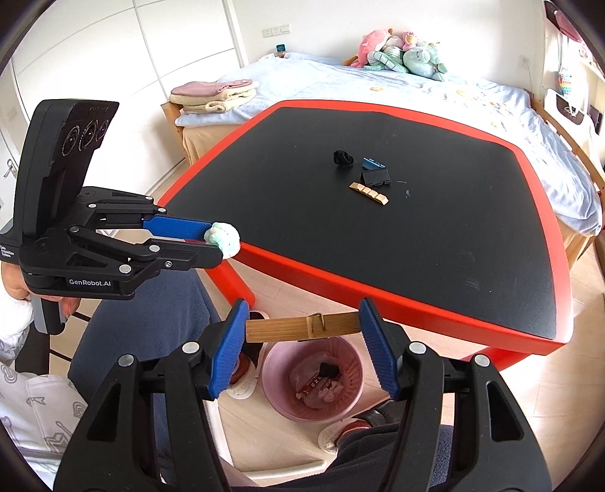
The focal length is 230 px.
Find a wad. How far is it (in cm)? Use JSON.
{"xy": [223, 240], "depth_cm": 15.5}
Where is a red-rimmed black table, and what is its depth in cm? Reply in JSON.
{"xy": [379, 264], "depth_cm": 24.2}
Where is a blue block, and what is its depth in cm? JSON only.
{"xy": [372, 163], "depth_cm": 33.4}
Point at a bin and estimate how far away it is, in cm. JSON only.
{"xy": [313, 379], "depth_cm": 55.6}
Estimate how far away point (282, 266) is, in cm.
26.5
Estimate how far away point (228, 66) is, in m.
1.494
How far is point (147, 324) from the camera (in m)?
0.232
